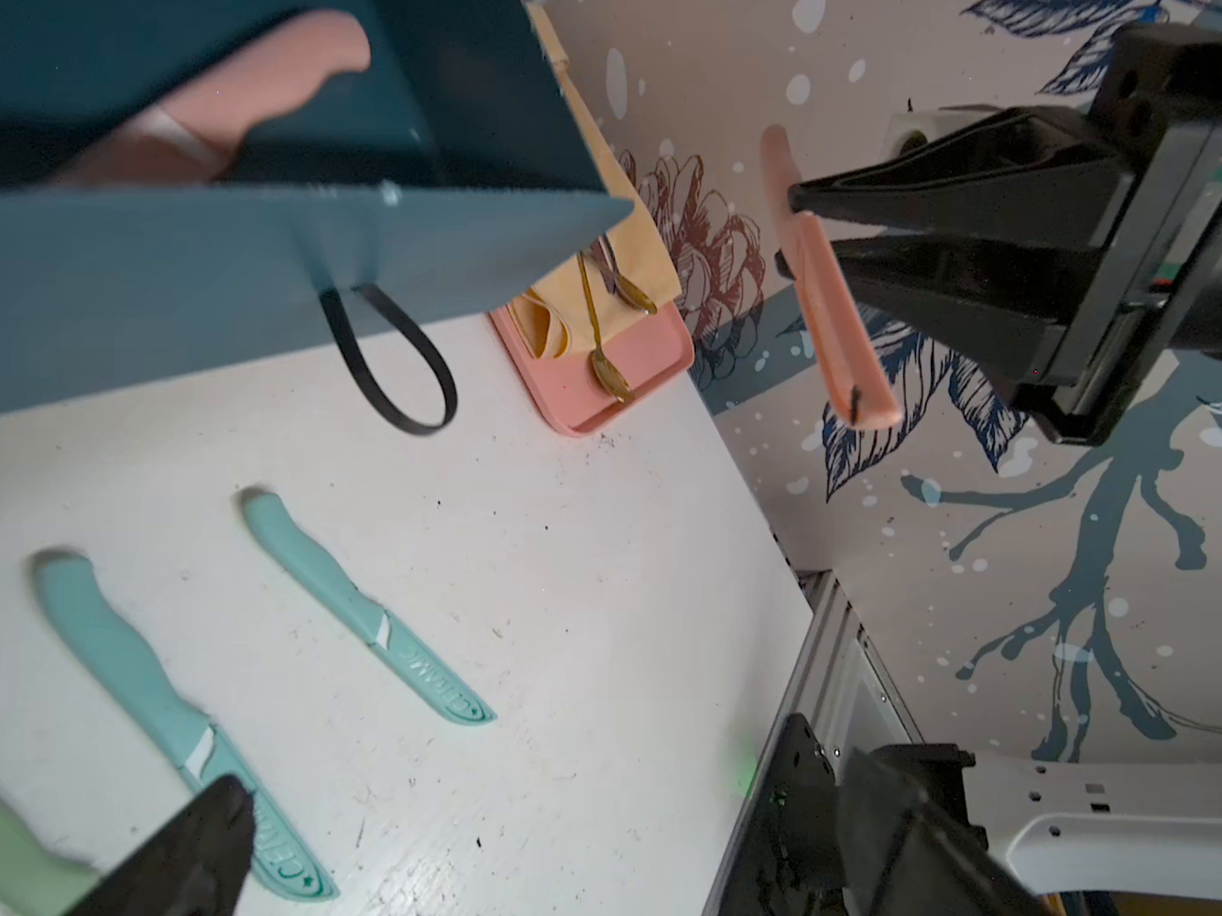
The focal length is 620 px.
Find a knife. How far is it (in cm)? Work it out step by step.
Pixel: (92, 631)
Edge pixels: (39, 554), (311, 900)
Span in pixels = sqrt((311 - 39)^2 + (900 - 554)^2) = 440 px
True span ≈ 16.9 cm
Distance from the camera = focal length * true span / span in pixels = 620 * 16.9 / 440 = 23.8 cm
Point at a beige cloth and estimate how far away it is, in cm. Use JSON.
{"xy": [550, 314], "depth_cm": 48.1}
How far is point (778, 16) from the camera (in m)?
0.59
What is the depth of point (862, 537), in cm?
71.2
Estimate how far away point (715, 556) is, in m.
0.57
